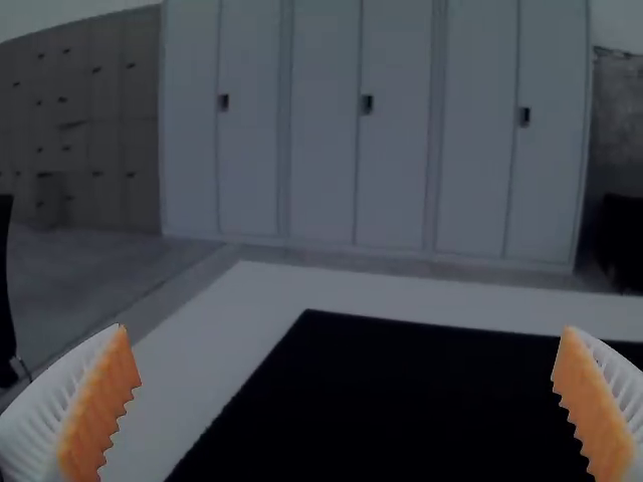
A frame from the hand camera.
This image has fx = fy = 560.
Estimate the distance from the camera to the point at (x=185, y=169).
A: 3.6 m
B: 1.0 m
C: 1.9 m
A
ok so the point at (x=533, y=91) and the point at (x=111, y=246), which one is further away from the camera in this shot
A: the point at (x=111, y=246)
B: the point at (x=533, y=91)
A
Which is closest to the camera between the point at (x=104, y=205) and the point at (x=197, y=384)?
A: the point at (x=197, y=384)
B: the point at (x=104, y=205)
A
Say the depth of the point at (x=23, y=98).
A: 3.7 m
B: 23.5 m
C: 12.7 m
D: 6.9 m
A
